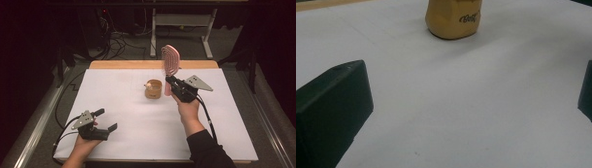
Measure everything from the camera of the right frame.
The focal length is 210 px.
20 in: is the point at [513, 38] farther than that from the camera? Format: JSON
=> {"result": false}
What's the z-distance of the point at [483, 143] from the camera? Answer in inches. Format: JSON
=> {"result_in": 7.0}
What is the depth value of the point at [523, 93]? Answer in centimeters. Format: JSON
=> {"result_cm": 23.0}
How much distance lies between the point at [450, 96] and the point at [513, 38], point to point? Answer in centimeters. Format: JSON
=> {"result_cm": 18.3}
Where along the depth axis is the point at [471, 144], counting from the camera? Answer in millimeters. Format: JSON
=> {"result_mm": 175}
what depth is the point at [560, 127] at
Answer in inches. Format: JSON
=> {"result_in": 7.6}
